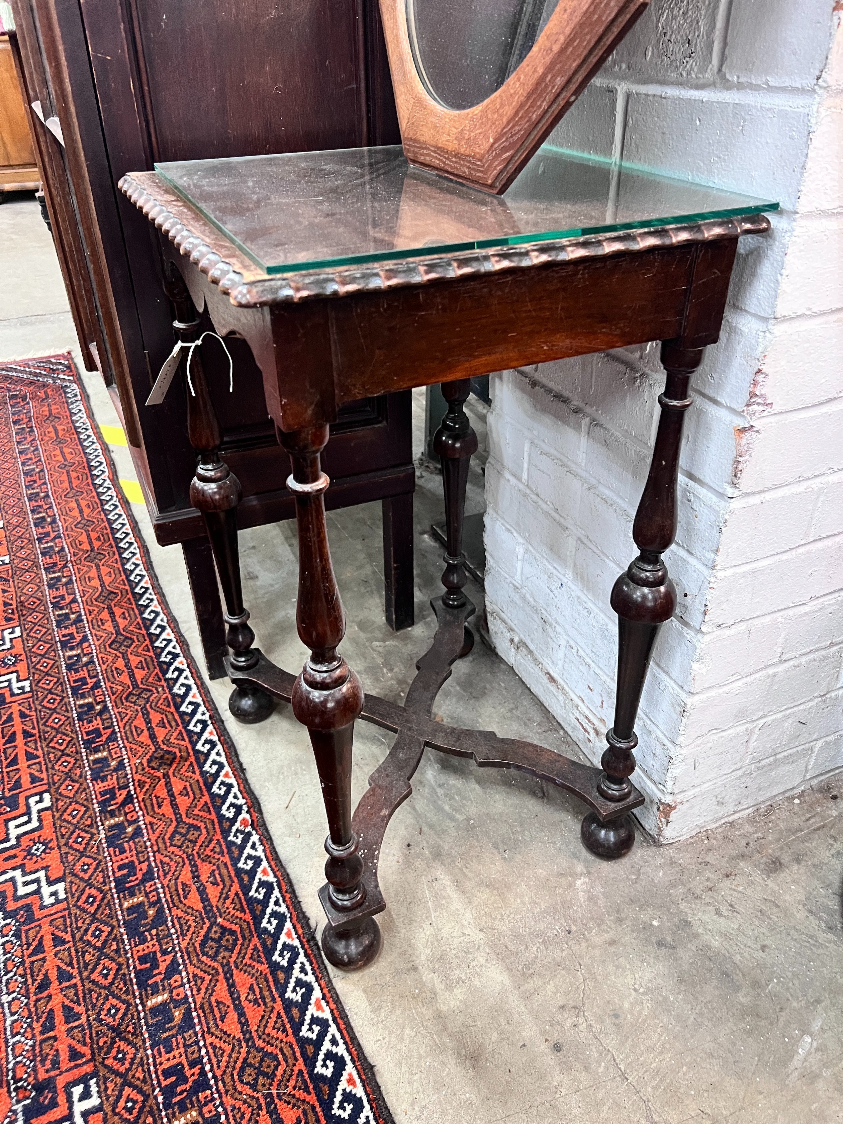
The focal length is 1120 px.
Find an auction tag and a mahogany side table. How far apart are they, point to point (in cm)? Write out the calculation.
Auction tag: at (165, 375), depth ≈ 127.7 cm
Mahogany side table: at (424, 321), depth ≈ 96.1 cm
Offset across the image ≈ 29.3 cm
Depth offset = 127.7 - 96.1 = 31.6 cm
Straight-line distance = √(offset across the image² + depth offset²) = √(29.3² + 31.6²) = 43.1 cm
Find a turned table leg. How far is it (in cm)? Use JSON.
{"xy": [328, 700], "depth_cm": 110.3}
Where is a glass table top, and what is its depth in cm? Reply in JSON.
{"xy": [425, 203], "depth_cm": 107.2}
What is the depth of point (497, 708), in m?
1.675
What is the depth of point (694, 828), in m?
1.448
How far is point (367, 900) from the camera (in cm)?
127.4
